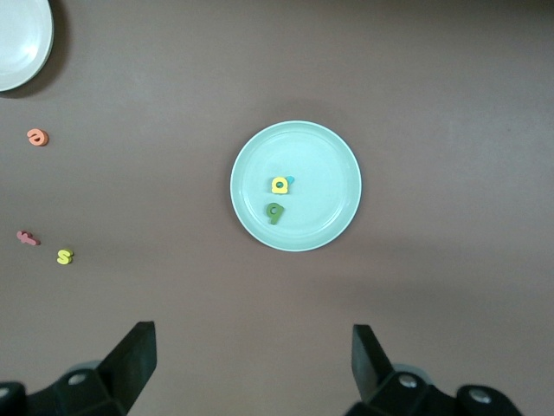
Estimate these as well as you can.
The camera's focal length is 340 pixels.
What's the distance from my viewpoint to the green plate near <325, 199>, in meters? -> 0.530
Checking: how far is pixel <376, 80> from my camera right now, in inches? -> 20.0
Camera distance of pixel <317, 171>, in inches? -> 20.6
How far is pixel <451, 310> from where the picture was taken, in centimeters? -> 56.3
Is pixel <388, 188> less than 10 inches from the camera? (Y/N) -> N.
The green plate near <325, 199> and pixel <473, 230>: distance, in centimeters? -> 24.8
